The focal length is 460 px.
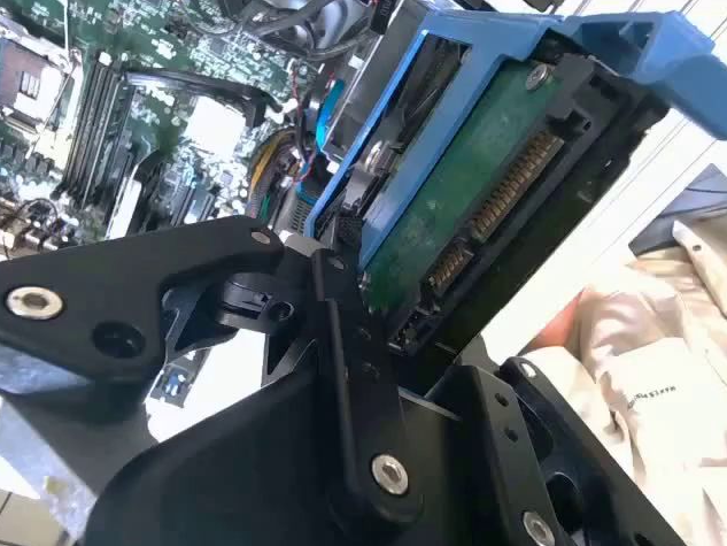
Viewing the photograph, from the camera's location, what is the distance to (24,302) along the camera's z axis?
0.061 m

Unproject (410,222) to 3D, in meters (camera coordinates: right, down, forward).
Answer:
(0.013, -0.014, 0.122)

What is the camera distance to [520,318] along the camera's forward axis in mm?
571

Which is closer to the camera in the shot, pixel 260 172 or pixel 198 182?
pixel 260 172

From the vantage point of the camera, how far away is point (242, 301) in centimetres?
10.1

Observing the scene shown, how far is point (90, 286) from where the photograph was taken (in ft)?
0.226

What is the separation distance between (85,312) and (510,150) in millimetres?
82

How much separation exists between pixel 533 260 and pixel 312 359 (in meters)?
0.050

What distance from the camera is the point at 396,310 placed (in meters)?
0.111

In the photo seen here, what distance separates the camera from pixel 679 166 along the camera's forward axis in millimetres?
467

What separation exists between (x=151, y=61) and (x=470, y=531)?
1.439 feet

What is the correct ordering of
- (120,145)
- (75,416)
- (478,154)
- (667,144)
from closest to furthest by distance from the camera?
(75,416) → (478,154) → (120,145) → (667,144)

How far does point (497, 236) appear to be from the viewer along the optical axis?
9.5cm

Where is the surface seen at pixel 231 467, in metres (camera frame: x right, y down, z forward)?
(-0.018, 0.026, 0.061)

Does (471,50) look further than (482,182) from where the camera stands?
Yes

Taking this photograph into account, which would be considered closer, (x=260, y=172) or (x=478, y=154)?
(x=478, y=154)

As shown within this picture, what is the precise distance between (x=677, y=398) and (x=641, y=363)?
5.9 cm

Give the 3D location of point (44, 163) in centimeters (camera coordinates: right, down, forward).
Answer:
(-30.8, -10.5, 43.1)

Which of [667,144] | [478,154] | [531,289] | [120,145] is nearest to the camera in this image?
[478,154]

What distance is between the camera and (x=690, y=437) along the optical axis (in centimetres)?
57.5

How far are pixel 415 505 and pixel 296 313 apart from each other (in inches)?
2.20

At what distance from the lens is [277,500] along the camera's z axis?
0.197ft
